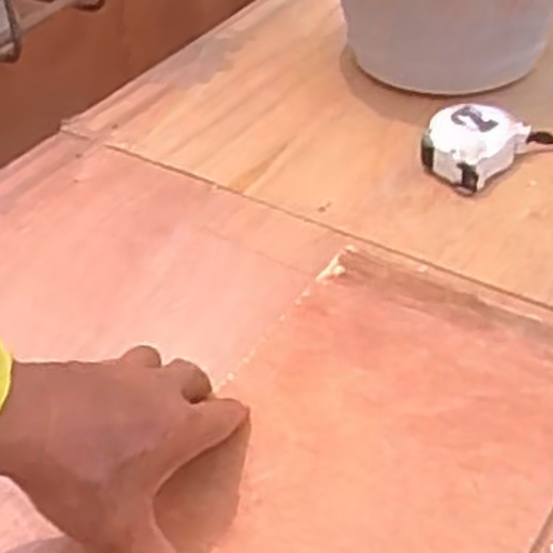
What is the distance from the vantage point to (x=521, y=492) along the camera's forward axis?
49.9 centimetres

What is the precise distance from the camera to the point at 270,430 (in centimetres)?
54.0

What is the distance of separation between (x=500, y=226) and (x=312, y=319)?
170mm

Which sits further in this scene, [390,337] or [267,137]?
[267,137]

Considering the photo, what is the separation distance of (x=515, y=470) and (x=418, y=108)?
15.27 inches

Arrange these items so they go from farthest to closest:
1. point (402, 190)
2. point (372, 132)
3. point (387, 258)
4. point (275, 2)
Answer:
point (275, 2)
point (372, 132)
point (402, 190)
point (387, 258)

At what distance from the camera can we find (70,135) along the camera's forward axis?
0.813 meters

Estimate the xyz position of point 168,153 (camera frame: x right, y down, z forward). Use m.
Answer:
(-0.087, -0.099, 0.776)

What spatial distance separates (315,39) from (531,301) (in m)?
0.405

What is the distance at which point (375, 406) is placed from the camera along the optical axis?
54.5 centimetres

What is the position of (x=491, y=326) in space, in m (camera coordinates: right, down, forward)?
(0.128, 0.030, 0.588)

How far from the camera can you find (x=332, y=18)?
95.2 centimetres

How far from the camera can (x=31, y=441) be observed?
392 millimetres

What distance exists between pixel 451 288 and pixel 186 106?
0.335m

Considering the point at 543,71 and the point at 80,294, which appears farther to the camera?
the point at 543,71

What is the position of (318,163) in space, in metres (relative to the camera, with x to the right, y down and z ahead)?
(0.033, -0.089, 0.766)

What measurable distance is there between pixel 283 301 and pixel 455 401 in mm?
132

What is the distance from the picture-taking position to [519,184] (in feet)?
2.367

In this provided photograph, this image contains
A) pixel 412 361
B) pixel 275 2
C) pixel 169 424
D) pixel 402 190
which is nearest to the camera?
pixel 169 424

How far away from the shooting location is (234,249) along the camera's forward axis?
691mm

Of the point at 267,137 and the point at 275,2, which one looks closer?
the point at 267,137

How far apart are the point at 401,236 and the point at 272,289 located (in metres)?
0.104

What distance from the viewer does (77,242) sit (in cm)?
69.9
